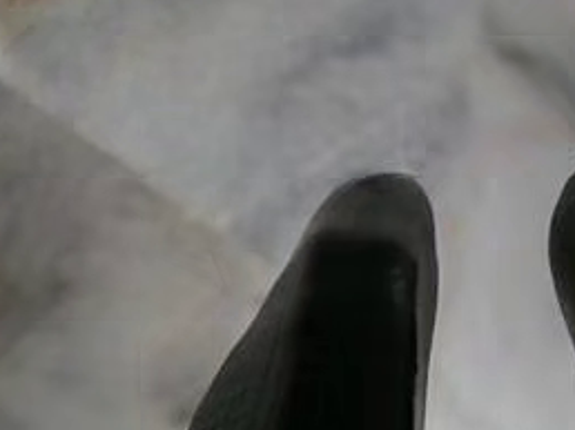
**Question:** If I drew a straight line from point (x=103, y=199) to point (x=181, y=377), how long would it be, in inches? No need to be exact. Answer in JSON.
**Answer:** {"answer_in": 6}

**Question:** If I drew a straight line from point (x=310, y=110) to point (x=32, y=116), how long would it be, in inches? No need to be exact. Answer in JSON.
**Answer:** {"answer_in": 10}

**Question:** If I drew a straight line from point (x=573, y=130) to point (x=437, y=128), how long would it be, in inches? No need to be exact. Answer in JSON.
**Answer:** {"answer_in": 4}

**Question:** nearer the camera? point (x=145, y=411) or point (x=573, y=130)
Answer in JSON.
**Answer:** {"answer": "point (x=573, y=130)"}

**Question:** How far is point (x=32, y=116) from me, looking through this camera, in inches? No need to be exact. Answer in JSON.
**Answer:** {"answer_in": 31}

